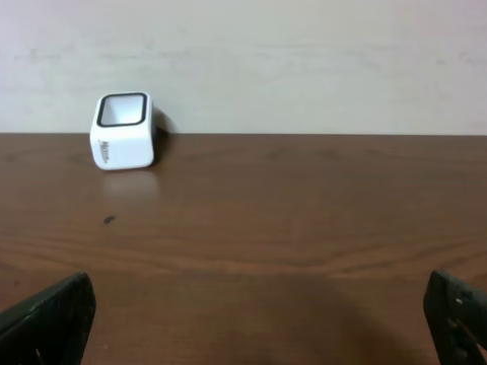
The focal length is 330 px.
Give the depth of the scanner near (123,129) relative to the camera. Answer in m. 0.481 m
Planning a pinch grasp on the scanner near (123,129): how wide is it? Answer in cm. 9.1 cm
